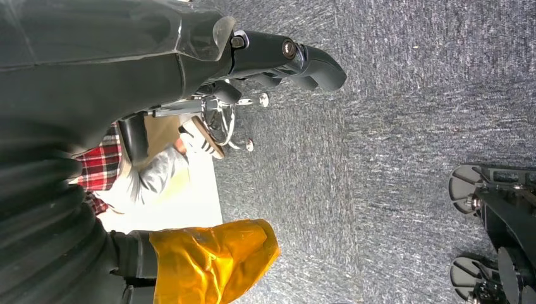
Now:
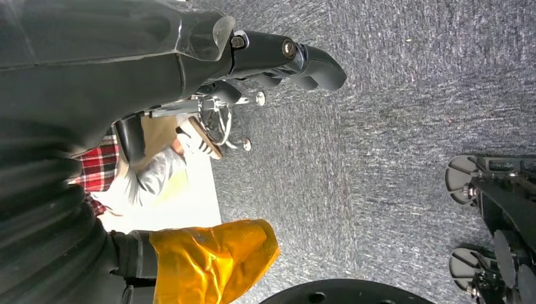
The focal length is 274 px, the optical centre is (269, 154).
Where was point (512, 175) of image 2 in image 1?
[517, 187]
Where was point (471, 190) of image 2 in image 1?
[475, 201]
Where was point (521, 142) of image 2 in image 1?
[527, 154]
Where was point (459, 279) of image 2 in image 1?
[460, 288]
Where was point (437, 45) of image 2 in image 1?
[444, 53]
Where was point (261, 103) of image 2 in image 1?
[265, 104]
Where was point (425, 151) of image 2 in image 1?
[429, 158]
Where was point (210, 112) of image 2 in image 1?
[213, 112]
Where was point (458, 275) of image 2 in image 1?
[459, 283]
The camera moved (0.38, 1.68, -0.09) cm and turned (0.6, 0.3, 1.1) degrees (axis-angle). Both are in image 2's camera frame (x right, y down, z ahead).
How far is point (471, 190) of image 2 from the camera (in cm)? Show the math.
In image 1: (475, 201)
Lens distortion: small
Without the rotation = (475, 201) rotated by (-0.6, -0.3, -1.1) degrees = (474, 200)
Disparity in y = 200 - 190 = 10 px
Pixels from centre = 200 - 154 = 46 px
Depth = (focal length * move down - pixels from centre * move ahead) / disparity = (274 * 1.68 - 46 * (-0.09)) / 10 = (460.32 - (-4.14)) / 10 = 464.46 / 10 = 46.4 cm
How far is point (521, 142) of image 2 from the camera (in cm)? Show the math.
In image 1: (527, 154)
Lens distortion: small
Without the rotation = (527, 154) rotated by (-0.6, -0.3, -1.1) degrees = (524, 152)
Disparity in y = 152 - 142 = 10 px
Pixels from centre = 152 - 154 = -2 px
Depth = (focal length * move down - pixels from centre * move ahead) / disparity = (274 * 1.68 - (-2) * (-0.09)) / 10 = (460.32 - 0.18) / 10 = 460.14 / 10 = 46.0 cm
